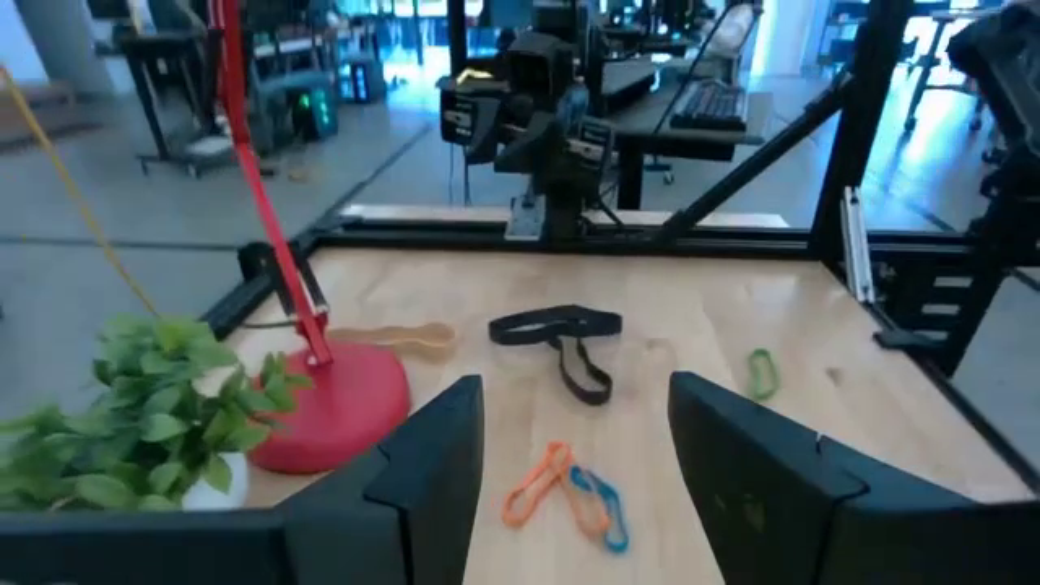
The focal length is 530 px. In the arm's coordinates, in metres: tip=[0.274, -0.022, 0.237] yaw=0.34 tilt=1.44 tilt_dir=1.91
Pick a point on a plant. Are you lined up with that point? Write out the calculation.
Plant: at (117, 457)
Where the gripper would land if lowered vertically: below the picture
Offset right in the picture ≈ -0.223 m
Offset up in the picture ≈ 0.115 m
Picture right, in the arm's axes = (cos(yaw), sin(yaw)) = (cos(0.34), sin(0.34)) = (0.943, 0.333)
Picture up, in the arm's axes = (-sin(yaw), cos(yaw)) = (-0.333, 0.943)
Move = offset right × picture right + offset up × picture up = -0.223 × (0.943, 0.333) + 0.115 × (-0.333, 0.943) = (-0.249, 0.034) m
New position = tip + move = (0.274, -0.022) + (-0.249, 0.034) = (0.025, 0.012) m
Length of the move = √((-0.249)² + 0.034²) = 0.251 m
Lined up (within 0.02 m)? 0.251 ≥ 0.02, so no
